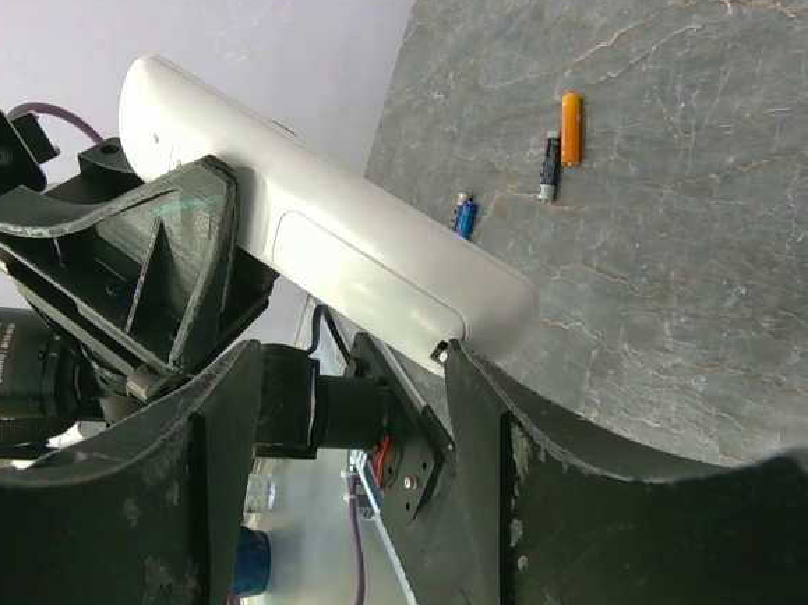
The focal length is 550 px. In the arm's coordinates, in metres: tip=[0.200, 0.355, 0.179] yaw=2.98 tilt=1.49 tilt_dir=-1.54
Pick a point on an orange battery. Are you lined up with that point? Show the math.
Orange battery: pixel (571, 127)
Spot straight below the gripper: (746, 407)
Gap right in the picture ≈ -0.035 m
Gap up in the picture ≈ 0.172 m
Picture right, in the arm's axes = (cos(yaw), sin(yaw)) = (cos(2.98), sin(2.98)) = (-0.987, 0.161)
Picture up, in the arm's axes = (-sin(yaw), cos(yaw)) = (-0.161, -0.987)
Move = gap right · picture right + gap up · picture up = -0.035 · (-0.987, 0.161) + 0.172 · (-0.161, -0.987) = (0.007, -0.175) m
New position = tip + move = (0.200, 0.355) + (0.007, -0.175) = (0.207, 0.180) m
Length of the move = √(0.007² + (-0.175)²) = 0.175 m
Lined up (within 0.02 m)? 0.175 ≥ 0.02, so no
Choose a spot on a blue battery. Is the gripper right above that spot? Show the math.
Blue battery: pixel (468, 211)
Spot straight below the gripper: (746, 407)
Gap right in the picture ≈ -0.142 m
Gap up in the picture ≈ 0.183 m
Picture right, in the arm's axes = (cos(yaw), sin(yaw)) = (cos(2.98), sin(2.98)) = (-0.987, 0.161)
Picture up, in the arm's axes = (-sin(yaw), cos(yaw)) = (-0.161, -0.987)
Move = gap right · picture right + gap up · picture up = -0.142 · (-0.987, 0.161) + 0.183 · (-0.161, -0.987) = (0.111, -0.203) m
New position = tip + move = (0.200, 0.355) + (0.111, -0.203) = (0.311, 0.152) m
Length of the move = √(0.111² + (-0.203)²) = 0.231 m
Lined up (within 0.02 m)? 0.231 ≥ 0.02, so no
